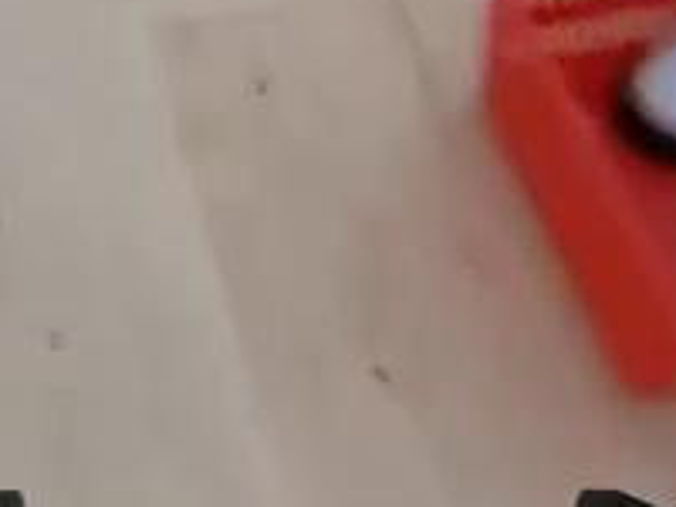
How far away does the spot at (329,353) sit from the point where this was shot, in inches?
13.3 in
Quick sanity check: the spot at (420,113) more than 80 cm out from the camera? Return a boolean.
False
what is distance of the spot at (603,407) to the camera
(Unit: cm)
34.5 cm
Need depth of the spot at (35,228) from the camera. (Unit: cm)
34.0 cm
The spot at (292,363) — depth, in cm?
33.3 cm
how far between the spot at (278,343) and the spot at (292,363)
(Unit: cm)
0.8 cm
